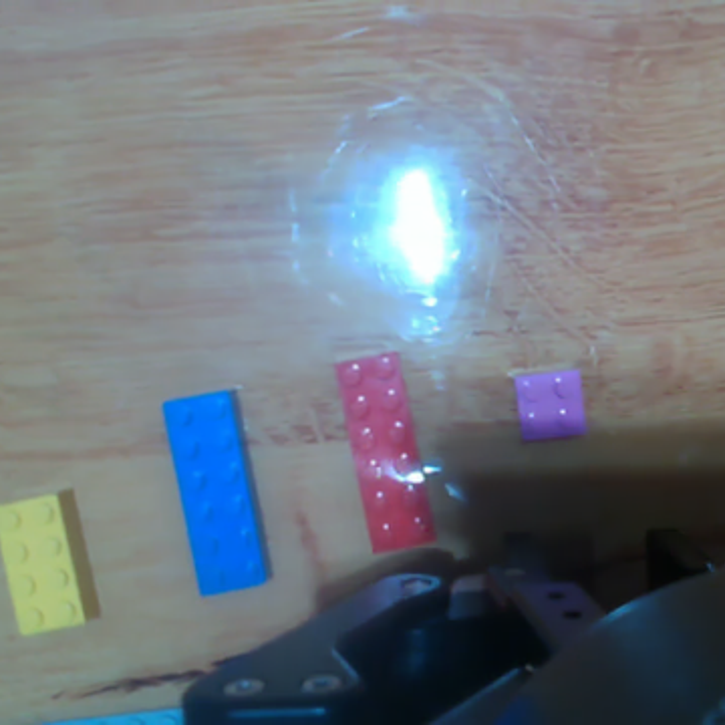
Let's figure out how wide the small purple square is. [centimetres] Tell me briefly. My estimate is 1.6 cm.
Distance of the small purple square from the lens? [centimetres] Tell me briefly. It's roughly 22.7 cm from the lens.
